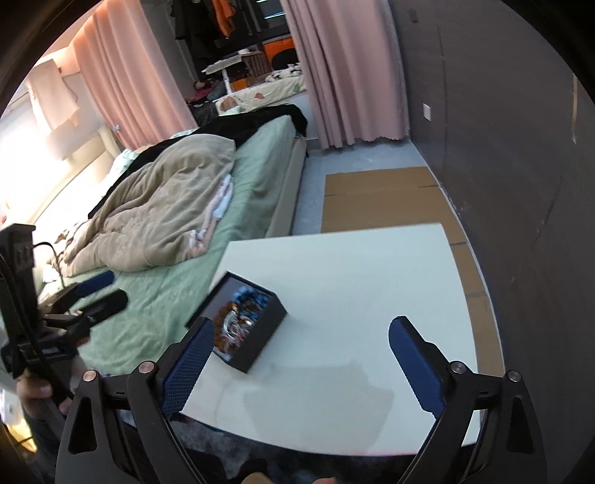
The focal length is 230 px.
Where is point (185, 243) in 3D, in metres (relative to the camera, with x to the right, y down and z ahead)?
(-0.274, -0.031, 0.500)

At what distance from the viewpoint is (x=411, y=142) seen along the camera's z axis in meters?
1.488

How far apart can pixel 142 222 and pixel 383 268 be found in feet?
2.212

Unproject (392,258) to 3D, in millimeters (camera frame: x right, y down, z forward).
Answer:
(149, 3, 354)

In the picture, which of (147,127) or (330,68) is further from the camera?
(147,127)

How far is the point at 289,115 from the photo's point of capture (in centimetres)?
118.6

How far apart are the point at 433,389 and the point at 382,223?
40.90 inches

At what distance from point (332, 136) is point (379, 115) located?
0.397 m

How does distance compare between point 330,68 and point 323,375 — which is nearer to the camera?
point 323,375

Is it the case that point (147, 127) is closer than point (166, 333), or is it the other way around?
point (166, 333)

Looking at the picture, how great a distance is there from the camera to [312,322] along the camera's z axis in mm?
323

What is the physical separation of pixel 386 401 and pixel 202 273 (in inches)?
16.54

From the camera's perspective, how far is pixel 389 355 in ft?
0.846

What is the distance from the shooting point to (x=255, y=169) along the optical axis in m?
0.755

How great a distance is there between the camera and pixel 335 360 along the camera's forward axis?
276mm

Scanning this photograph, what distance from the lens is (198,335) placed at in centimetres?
8.9

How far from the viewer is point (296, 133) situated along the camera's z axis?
130.5 cm

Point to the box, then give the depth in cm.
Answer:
(260,335), 29.8 cm
